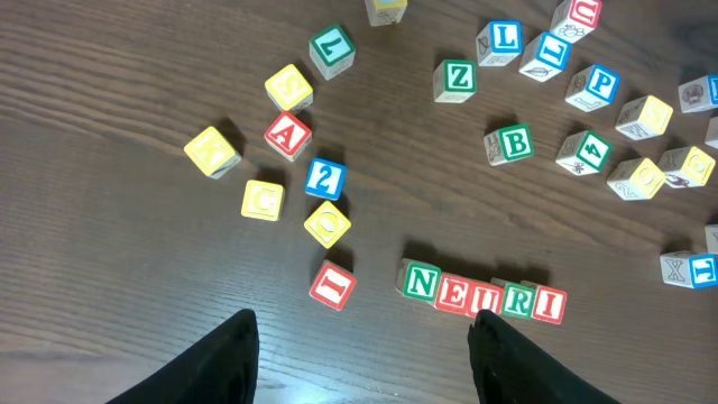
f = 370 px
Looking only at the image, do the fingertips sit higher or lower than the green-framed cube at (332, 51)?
lower
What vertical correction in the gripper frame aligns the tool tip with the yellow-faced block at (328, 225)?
down: 3.1 in
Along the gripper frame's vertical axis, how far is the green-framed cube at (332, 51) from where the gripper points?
up: 2.0 in
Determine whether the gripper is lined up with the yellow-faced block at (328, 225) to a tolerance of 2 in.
no
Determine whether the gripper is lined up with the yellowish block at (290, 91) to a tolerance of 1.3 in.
no
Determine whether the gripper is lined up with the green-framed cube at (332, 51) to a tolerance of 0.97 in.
no
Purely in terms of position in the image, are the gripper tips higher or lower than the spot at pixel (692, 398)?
higher
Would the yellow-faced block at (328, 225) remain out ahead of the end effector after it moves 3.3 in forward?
yes
